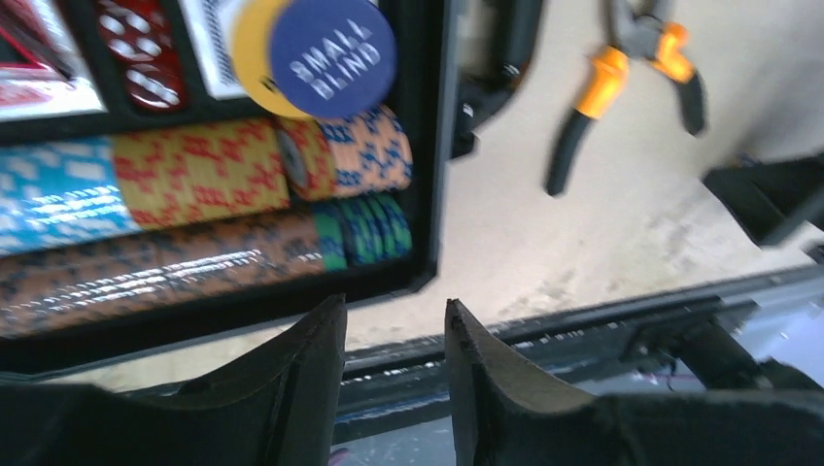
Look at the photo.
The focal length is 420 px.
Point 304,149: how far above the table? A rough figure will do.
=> 0.04 m
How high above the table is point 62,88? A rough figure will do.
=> 0.03 m
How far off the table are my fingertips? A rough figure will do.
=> 0.11 m
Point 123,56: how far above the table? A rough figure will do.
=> 0.03 m
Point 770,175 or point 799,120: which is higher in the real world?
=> Point 770,175
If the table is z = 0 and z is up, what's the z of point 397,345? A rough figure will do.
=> 0.00 m
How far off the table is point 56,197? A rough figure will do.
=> 0.05 m
